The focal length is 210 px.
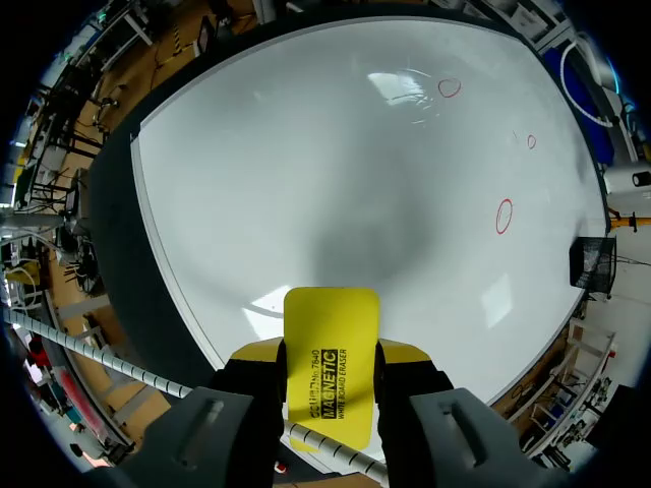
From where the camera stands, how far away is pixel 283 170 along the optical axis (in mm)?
171

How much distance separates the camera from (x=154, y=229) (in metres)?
0.170

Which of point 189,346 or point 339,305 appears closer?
point 339,305

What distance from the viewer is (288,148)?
170 mm

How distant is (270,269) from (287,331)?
0.283 feet

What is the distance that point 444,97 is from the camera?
0.169 m

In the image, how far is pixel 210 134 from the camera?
0.167m

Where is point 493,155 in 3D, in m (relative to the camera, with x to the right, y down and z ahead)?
(0.184, -0.106, 0.173)

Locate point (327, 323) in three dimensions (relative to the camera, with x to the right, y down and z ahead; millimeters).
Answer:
(-2, 35, 97)

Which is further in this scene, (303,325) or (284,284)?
(284,284)

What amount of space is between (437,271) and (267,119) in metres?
0.212

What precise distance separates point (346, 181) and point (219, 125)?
0.463 ft

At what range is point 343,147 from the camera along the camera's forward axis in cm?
17.1

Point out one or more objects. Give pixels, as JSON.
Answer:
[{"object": "tiny stroke", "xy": [531, 140]}]

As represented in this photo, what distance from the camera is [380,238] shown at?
0.175 meters

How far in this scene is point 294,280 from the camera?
175mm

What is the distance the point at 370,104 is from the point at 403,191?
0.092 metres
